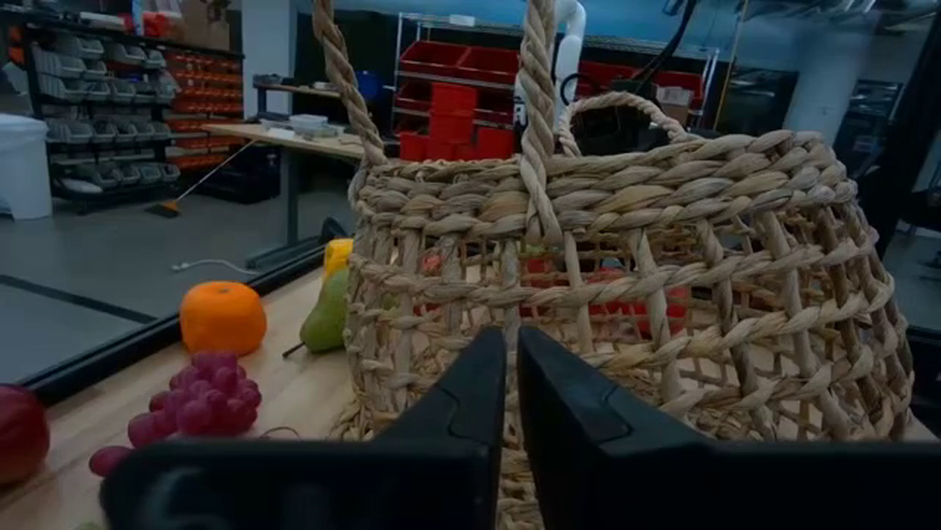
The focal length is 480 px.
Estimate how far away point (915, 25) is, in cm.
329.0
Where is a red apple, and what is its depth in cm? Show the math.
Pixel: (24, 427)
Edge pixels: (24, 390), (24, 479)
Size in the image = 479 - 390 = 89 px
True size ≈ 5.2 cm
Distance = focal length · true size / size in the image = 480 · 5.2 / 89 = 28.0 cm
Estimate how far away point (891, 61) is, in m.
3.355
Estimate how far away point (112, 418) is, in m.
0.344
